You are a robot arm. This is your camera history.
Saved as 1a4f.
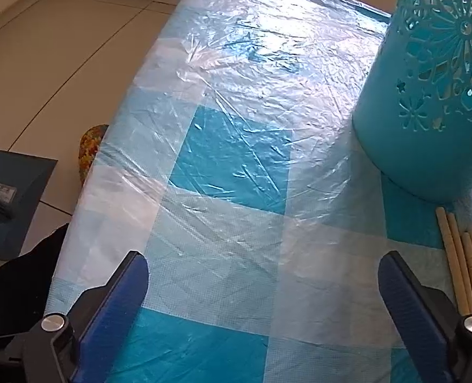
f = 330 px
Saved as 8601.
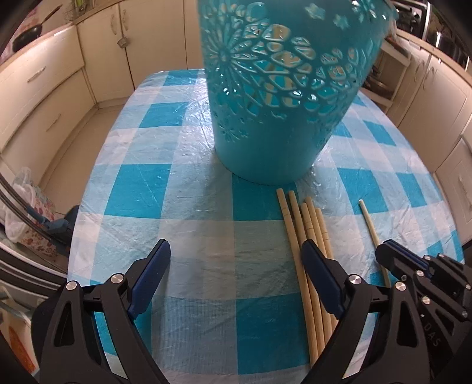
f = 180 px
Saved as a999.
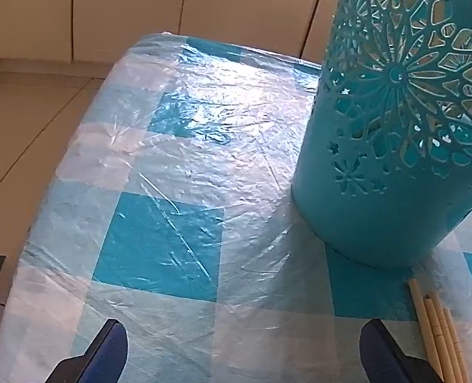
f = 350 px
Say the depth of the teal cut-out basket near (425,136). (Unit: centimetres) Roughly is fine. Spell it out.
Twelve centimetres
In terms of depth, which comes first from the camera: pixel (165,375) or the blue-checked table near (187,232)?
Pixel (165,375)
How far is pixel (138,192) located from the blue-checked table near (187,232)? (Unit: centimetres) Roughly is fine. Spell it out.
Four centimetres
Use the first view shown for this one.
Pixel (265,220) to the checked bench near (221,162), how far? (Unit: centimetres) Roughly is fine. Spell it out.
Four centimetres
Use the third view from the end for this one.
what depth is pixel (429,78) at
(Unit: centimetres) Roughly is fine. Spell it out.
Thirteen centimetres
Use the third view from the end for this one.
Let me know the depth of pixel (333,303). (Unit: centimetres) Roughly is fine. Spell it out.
Thirteen centimetres
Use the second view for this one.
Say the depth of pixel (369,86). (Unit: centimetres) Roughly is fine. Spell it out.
Fifty-six centimetres
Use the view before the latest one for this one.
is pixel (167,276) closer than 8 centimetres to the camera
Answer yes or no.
No
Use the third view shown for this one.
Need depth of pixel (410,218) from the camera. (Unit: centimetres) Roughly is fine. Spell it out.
Fifteen centimetres
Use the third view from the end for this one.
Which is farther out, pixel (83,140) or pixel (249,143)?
Pixel (83,140)
